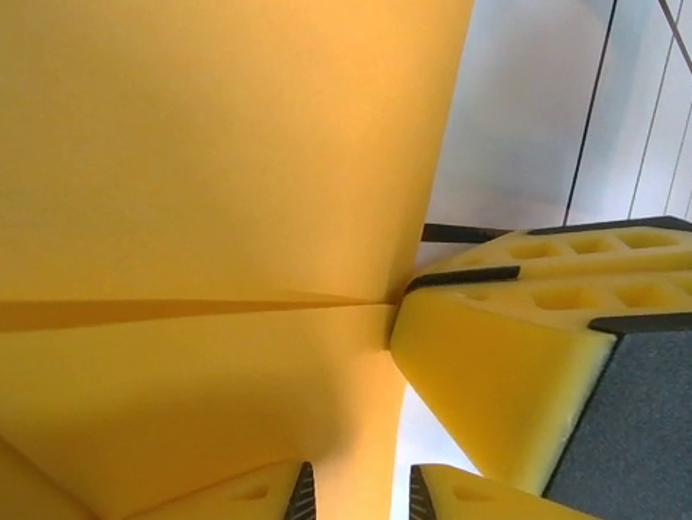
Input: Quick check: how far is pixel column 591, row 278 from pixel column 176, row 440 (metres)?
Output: About 0.075 metres.
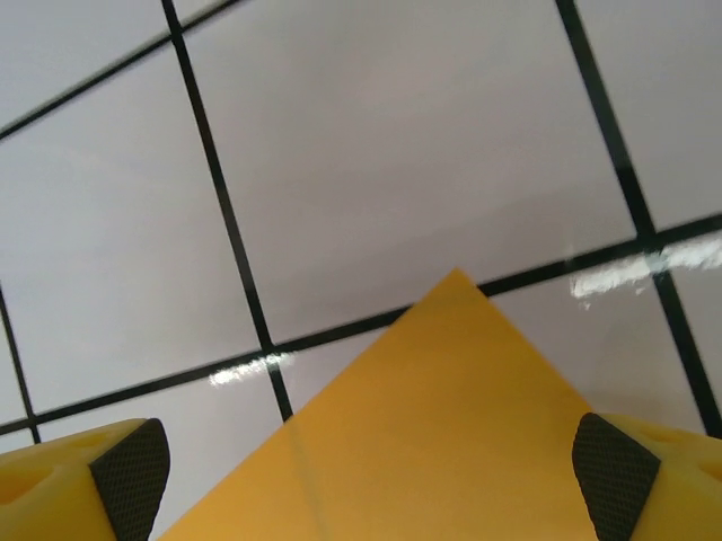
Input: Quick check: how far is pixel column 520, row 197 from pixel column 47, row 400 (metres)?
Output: About 0.167 metres.
